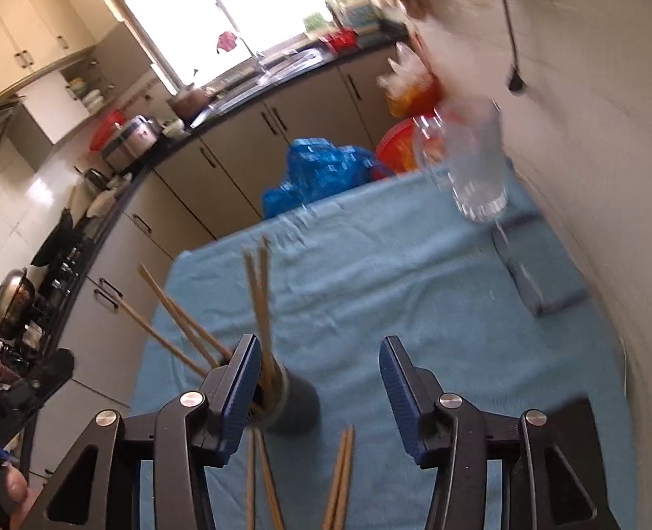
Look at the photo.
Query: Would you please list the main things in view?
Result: Chopsticks, container, glass mug, glasses, table, plastic bags, cabinets, sink, pots, gripper jaws.
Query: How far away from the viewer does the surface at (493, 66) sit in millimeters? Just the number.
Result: 472
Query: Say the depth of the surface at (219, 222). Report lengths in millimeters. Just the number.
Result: 1715
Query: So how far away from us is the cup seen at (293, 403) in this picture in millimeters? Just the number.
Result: 262
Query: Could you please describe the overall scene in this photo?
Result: This is a kitchen seen from above a table covered with a blue cloth, with two black gripper jaws in the foreground. On the table are wooden chopsticks, some standing in a dark container, along with a clear glass mug and a pair of glasses. Behind it, a dark countertop with pale cabinets runs past a sink and a stove.
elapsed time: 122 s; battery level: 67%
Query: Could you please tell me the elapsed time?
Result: The elapsed time is 122 s.
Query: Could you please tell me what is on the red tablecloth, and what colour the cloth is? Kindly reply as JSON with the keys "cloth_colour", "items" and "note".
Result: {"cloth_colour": "blue", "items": ["wooden chopsticks", "dark container", "clear glass mug", "glasses"], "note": "The tablecloth is blue, not red."}
